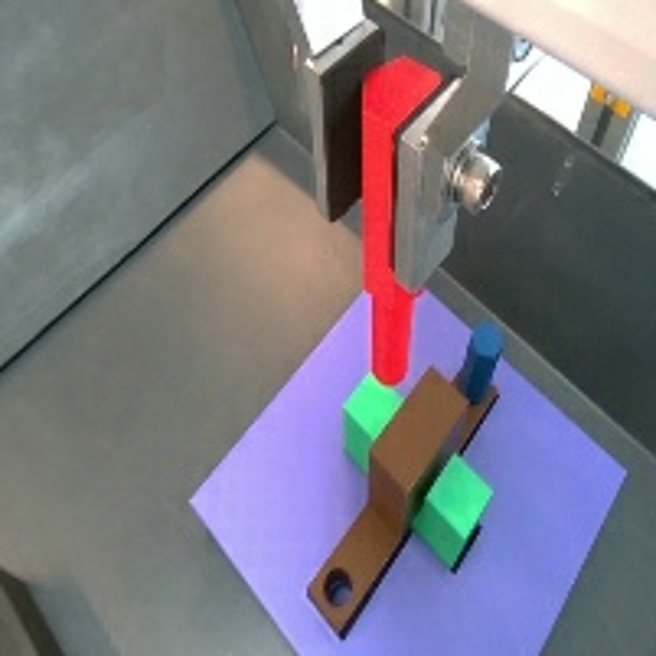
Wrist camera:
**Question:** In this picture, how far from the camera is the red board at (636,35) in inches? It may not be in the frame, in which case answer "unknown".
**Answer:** unknown

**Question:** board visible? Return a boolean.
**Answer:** True

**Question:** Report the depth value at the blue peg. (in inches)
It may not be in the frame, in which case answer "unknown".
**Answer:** Around 13.4 in.

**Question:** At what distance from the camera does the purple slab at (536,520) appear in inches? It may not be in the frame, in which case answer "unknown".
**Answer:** I'd estimate 13.9 in.

